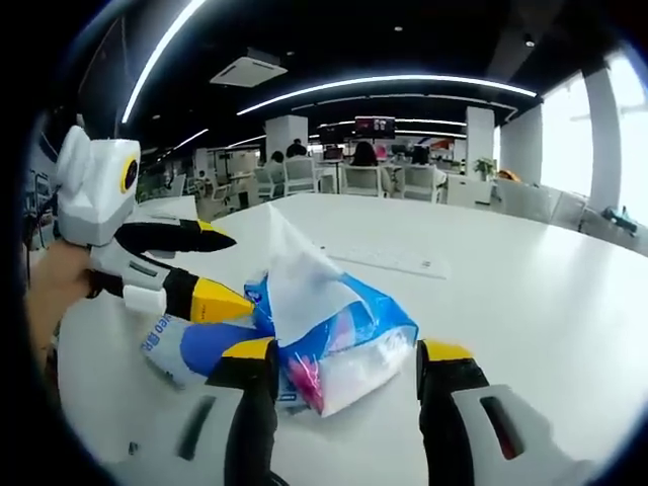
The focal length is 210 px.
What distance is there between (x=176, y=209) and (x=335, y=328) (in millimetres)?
1953

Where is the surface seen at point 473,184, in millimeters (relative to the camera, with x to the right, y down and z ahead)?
(1835, -865, 2455)

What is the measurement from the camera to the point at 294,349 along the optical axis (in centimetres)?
12.2

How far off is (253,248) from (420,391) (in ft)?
1.414

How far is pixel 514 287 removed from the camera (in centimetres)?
25.9

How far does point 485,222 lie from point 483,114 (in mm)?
4598

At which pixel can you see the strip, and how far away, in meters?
(390, 260), 0.371 meters

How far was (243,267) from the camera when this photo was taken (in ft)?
1.173

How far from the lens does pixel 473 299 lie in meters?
0.250

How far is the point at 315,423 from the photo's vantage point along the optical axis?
0.398 feet

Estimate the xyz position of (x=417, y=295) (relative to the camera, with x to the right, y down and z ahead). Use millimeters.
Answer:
(105, 65, 273)

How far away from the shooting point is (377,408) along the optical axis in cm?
13.3

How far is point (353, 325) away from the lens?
130 mm

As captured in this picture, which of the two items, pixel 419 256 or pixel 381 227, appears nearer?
pixel 419 256

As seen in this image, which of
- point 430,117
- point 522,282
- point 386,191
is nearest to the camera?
point 522,282

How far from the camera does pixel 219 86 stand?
2.578 meters

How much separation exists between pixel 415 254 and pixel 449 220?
0.311 metres

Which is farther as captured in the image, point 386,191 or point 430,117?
point 430,117
